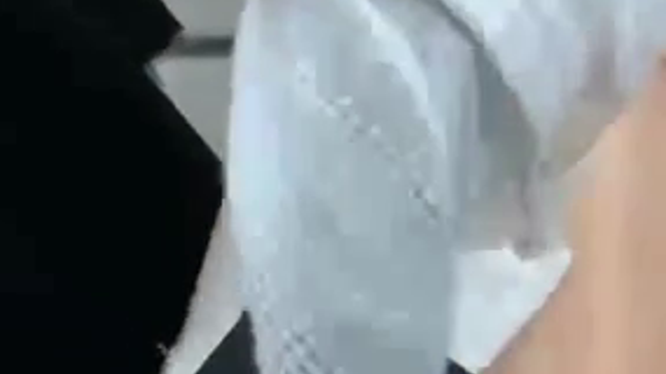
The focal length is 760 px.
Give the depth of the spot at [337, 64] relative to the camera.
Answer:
approx. 7.7 cm
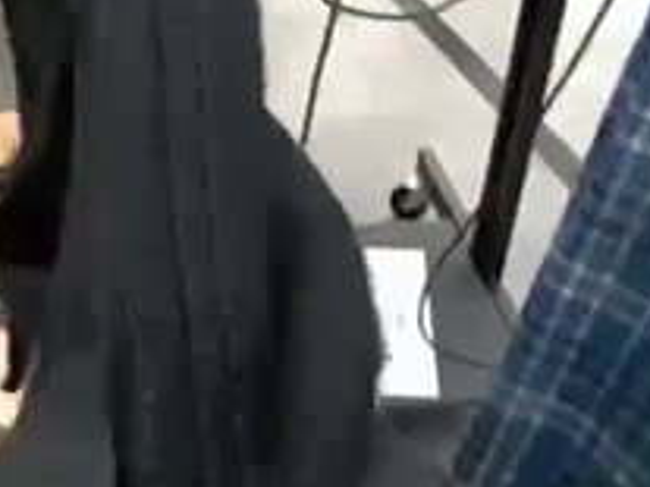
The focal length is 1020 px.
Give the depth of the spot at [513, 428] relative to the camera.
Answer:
approx. 76.3 cm
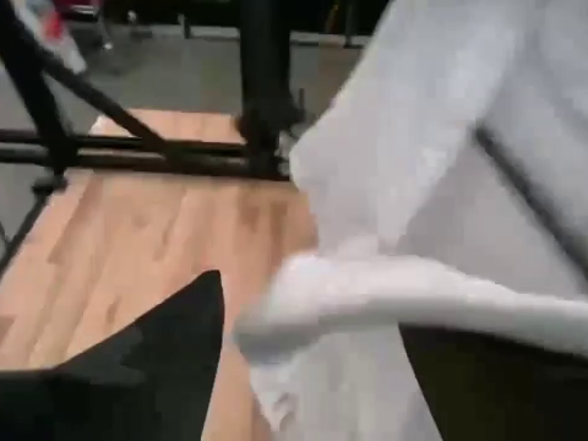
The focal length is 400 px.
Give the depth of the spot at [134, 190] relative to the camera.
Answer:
approx. 67.2 cm
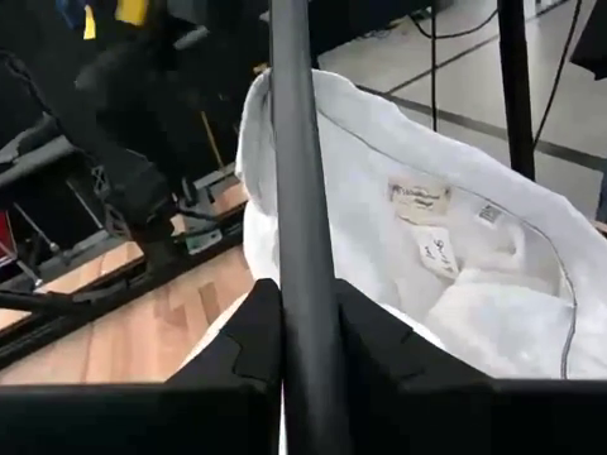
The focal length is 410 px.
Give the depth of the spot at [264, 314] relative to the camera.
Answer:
approx. 8.0 cm
